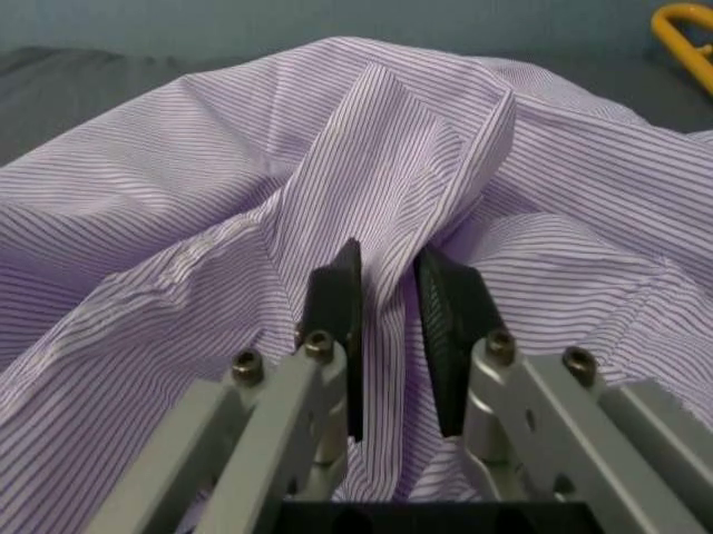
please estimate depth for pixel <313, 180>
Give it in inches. 7.1 in
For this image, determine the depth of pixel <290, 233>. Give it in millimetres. 182 mm
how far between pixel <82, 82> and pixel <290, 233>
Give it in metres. 0.492 m
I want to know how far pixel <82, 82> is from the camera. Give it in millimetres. 491 mm
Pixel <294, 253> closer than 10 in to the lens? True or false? true
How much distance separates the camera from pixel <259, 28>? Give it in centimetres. 49.4 cm
